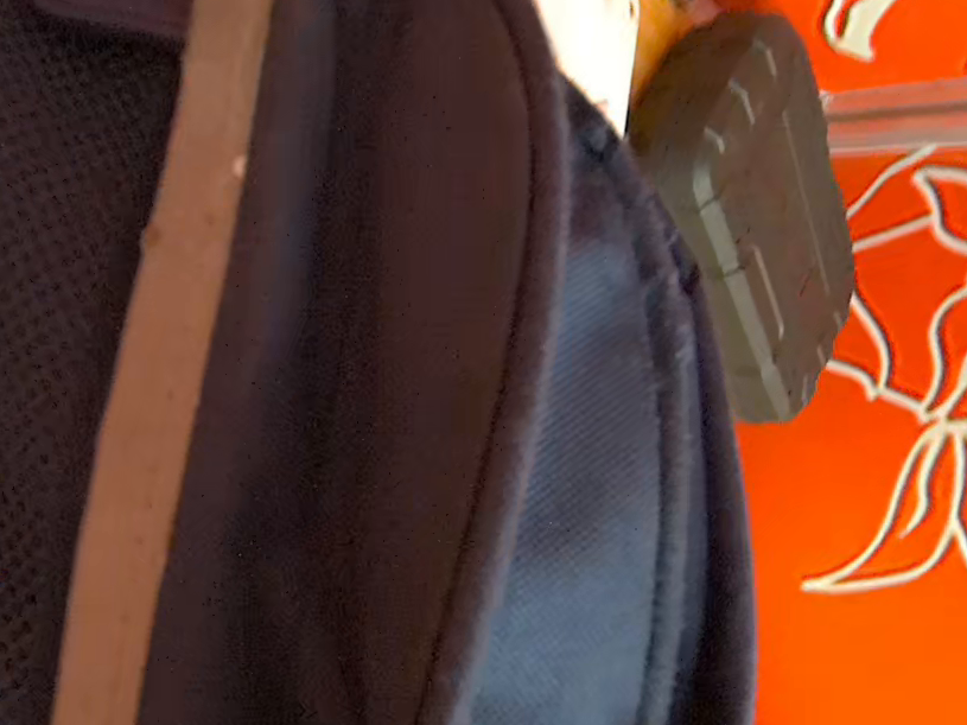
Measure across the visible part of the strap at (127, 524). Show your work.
Physical size ~ 1.1 cm
Endpoints: (84, 516), (171, 534)
Apparent size = sqrt((171 - 84)**2 + (534 - 516)**2) = 89 px
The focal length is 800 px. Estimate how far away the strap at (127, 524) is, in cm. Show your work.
Depth = focal length * physical size / apparent size = 800 * 1.1 / 89 = 9.9 cm
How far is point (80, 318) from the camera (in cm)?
10.1
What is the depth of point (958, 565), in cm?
59.5
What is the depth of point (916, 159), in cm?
63.6
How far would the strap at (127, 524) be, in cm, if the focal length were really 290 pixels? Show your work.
Depth = focal length * physical size / apparent size = 290 * 1.1 / 89 = 3.6 cm
